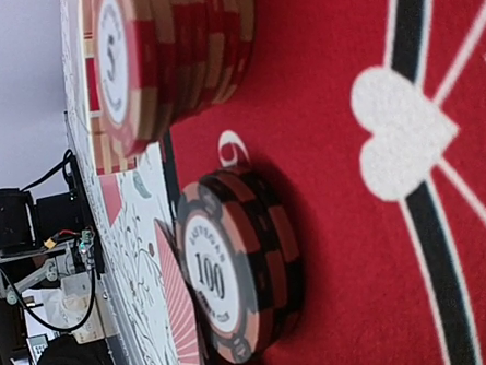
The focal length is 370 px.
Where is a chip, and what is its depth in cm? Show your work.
Location: (232, 258)
Endpoints: (201, 179), (267, 345)
Size in the image = √((267 − 201)² + (345 − 179)²) = 179 px
True size ≈ 3.4 cm
Depth = focal length × true size / size in the image = 370 × 3.4 / 179 = 7.0 cm
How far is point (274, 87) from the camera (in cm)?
6.0
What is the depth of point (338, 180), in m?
0.051
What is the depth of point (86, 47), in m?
0.144
